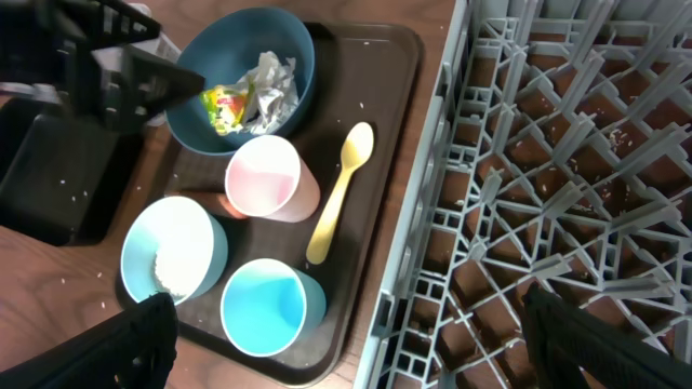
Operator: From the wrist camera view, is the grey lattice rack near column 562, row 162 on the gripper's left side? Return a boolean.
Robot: False
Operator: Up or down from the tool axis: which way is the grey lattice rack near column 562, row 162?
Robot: Down
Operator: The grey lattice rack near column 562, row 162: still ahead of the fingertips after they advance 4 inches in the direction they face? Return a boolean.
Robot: True
